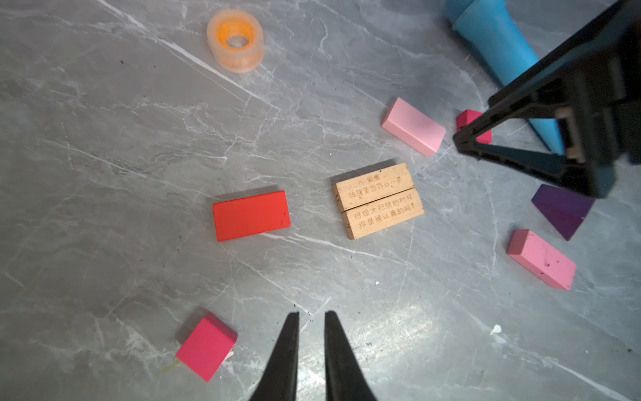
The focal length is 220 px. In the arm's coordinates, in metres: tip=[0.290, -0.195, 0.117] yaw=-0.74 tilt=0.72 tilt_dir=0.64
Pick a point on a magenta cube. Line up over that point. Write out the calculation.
Magenta cube: pixel (206, 346)
Spot straight below the gripper: (290, 289)
Gap right in the image ≈ -0.062 m
Gap up in the image ≈ -0.033 m
Image right, in the arm's axes = (cos(yaw), sin(yaw)) = (cos(-0.74), sin(-0.74)) = (0.738, -0.674)
Image up, in the arm's axes = (-sin(yaw), cos(yaw)) = (0.674, 0.738)
Move = gap right · image right + gap up · image up = -0.062 · (0.738, -0.674) + (-0.033) · (0.674, 0.738) = (-0.068, 0.017) m
Goal = tip + move = (0.290, -0.195) + (-0.068, 0.017) = (0.222, -0.178) m
Length of the move = √((-0.068)² + 0.017²) = 0.070 m
Lined up already (within 0.02 m)? 0.070 ≥ 0.02, so no
